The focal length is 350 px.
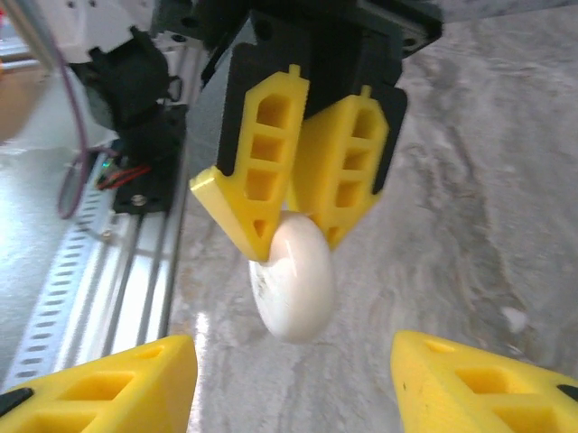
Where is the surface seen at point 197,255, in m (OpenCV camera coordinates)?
(-0.095, 0.040, 0.358)

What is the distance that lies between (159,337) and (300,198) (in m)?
0.234

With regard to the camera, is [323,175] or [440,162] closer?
[323,175]

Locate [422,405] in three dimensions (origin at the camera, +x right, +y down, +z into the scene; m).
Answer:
(0.028, 0.040, 0.074)

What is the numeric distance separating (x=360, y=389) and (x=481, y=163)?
0.281 metres

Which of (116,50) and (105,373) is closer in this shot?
(105,373)

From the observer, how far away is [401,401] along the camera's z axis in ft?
0.287

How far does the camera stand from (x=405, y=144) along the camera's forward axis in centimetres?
42.6

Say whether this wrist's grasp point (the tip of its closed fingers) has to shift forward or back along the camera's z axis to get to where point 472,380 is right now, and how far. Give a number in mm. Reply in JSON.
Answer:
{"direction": "back", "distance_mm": 22}

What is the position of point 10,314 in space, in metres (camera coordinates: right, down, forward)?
(-0.275, 0.096, 0.342)

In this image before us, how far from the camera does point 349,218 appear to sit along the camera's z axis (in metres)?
0.136

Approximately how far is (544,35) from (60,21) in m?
0.653

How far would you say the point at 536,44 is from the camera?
0.534 m

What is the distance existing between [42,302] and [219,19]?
35.3cm

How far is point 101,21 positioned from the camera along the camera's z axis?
12.65 inches

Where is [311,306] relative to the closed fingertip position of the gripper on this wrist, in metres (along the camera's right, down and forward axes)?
(0.006, -0.006, 0.021)

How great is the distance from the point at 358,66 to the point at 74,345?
33.5 centimetres

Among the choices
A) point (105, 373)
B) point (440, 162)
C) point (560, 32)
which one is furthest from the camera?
point (560, 32)

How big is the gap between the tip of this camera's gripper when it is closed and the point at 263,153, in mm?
62

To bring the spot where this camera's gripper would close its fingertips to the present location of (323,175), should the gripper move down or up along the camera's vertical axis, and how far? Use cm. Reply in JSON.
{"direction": "up", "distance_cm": 5.0}

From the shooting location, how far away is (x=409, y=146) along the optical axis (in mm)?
423

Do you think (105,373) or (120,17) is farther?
(120,17)

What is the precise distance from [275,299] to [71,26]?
1.066ft

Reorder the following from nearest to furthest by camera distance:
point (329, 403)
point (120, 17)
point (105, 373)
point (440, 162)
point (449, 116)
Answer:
point (105, 373) → point (329, 403) → point (120, 17) → point (440, 162) → point (449, 116)

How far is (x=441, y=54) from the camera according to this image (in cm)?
54.6

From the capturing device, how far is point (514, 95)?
463 mm

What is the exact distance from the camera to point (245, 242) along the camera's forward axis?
0.121 meters
